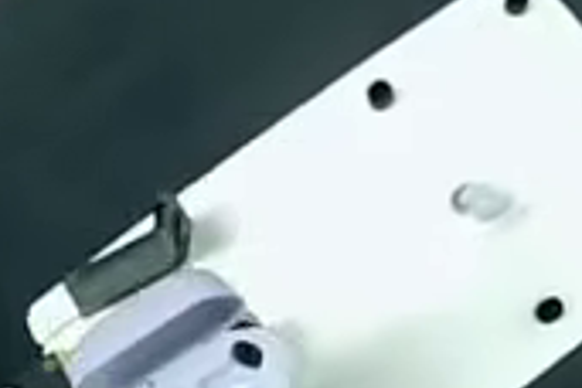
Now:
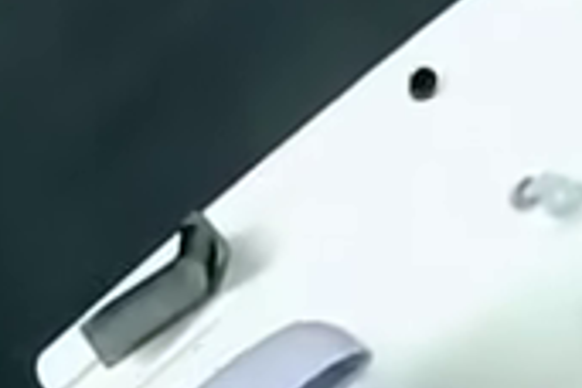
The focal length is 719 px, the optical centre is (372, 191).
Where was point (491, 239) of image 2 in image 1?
[427, 239]
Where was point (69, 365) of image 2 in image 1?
[55, 316]
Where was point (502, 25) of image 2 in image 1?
[460, 45]
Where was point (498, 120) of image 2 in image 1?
[446, 131]
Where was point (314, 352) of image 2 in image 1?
[189, 291]
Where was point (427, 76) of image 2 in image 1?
[383, 88]
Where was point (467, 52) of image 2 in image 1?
[425, 69]
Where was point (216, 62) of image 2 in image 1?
[206, 64]
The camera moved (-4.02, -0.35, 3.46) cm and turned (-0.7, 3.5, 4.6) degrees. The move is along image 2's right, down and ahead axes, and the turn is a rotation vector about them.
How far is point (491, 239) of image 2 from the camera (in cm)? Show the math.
Same point in image 1: (427, 239)
Lens distortion: small
With the camera's turn undone = (427, 239) rotated by (0.7, -3.5, -4.6) degrees = (386, 227)
Disparity in x = 386 - 491 = -105 px
Pixels from centre = 386 - 372 = 14 px
Depth = (focal length * move right - pixels from centre * move ahead) / disparity = (719 * (-4.02) - 14 * 3.46) / (-105) = (-2890.38 - 48.44) / (-105) = -2938.82 / (-105) = 28.0 cm
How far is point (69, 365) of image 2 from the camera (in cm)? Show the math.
Same point in image 1: (55, 316)
Lens distortion: too large to triangulate
Estimated depth ≈ 27.2 cm
